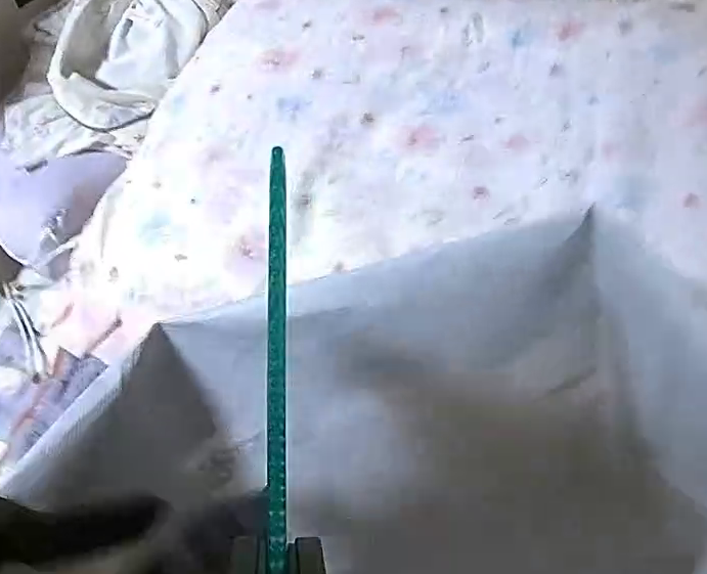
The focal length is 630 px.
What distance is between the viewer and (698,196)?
33.6 centimetres

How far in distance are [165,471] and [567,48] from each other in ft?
1.269

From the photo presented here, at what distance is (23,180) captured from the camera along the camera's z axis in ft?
1.715

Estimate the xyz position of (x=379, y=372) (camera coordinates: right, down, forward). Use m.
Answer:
(0.011, 0.036, 0.262)

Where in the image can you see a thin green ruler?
(278, 320)

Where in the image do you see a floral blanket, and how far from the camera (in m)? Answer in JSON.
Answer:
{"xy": [491, 116], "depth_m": 0.414}

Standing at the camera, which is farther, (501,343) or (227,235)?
(227,235)

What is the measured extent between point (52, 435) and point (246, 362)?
0.281 ft

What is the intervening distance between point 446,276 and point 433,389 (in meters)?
0.065

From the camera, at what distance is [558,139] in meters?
0.390

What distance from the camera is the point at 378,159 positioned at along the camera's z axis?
16.10 inches

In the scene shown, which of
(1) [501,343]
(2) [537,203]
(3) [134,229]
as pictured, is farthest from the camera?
(3) [134,229]

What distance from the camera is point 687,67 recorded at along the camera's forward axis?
1.232 ft

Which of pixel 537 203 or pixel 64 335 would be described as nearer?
pixel 537 203

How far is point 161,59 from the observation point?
55.1 centimetres

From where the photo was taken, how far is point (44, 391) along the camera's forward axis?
432 mm

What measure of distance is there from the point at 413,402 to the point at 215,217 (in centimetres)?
20.7

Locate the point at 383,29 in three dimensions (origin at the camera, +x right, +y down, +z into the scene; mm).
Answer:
(27, -202, 465)

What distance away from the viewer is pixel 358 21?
1.553ft

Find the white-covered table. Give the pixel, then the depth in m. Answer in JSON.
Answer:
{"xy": [491, 402], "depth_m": 0.268}
